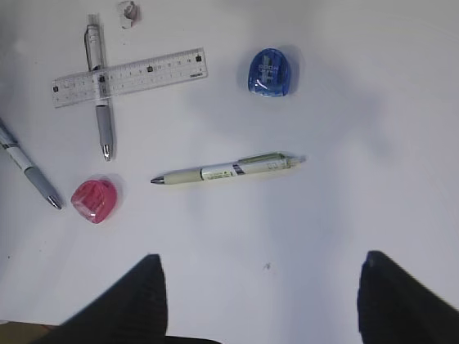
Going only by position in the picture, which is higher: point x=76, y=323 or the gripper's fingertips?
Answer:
the gripper's fingertips
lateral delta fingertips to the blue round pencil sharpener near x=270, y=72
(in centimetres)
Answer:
1.5 cm to the right
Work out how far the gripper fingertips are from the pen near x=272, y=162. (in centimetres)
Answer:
24.5 cm
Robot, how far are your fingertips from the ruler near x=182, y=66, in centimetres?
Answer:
31.3 cm
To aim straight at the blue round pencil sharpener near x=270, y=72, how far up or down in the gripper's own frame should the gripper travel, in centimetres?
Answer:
1.3 cm up
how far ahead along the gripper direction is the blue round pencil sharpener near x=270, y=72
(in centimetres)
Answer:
26.1 cm
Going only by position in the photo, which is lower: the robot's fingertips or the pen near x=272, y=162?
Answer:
the robot's fingertips
